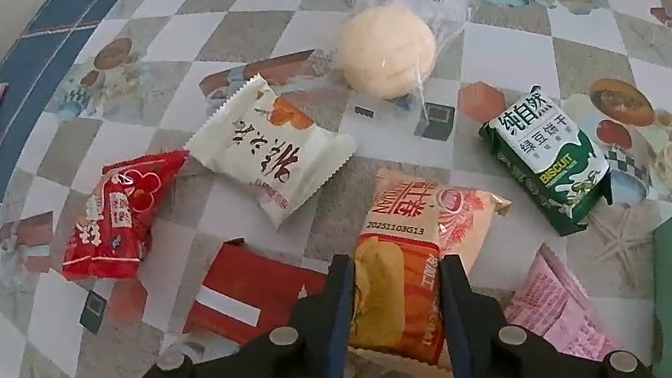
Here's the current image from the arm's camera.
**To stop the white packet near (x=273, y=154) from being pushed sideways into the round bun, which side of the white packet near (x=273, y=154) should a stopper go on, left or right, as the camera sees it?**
right

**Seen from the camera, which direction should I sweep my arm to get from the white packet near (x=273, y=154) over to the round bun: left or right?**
right

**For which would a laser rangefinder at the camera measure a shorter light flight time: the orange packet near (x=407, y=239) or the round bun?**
the orange packet

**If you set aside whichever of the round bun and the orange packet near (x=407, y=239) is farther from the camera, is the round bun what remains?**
no

